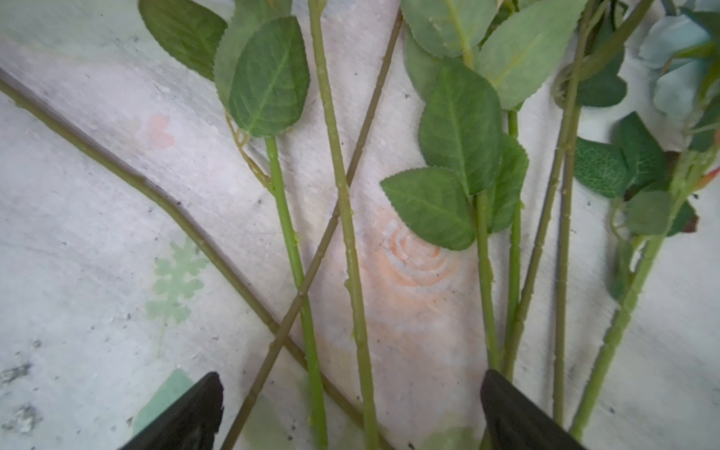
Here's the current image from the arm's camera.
Q1. Range to the spot at pixel (424, 160)?
A1. 14.3 cm

Q2. How far off is the spot at pixel (609, 324) from whoever took this picture?
A2. 14.5 cm

Q3. Pick the farther one: the spot at pixel (91, 63) or the spot at pixel (623, 360).
A3. the spot at pixel (623, 360)

Q4. Camera-to-spot at pixel (517, 225) range?
A4. 13.9 cm

Q5. In this photo, does the spot at pixel (577, 81) lie less than 40 cm from the point the shot was taken from? Return a boolean.
A5. true

Q6. what depth is the spot at pixel (489, 218) at
A6. 13.3 cm

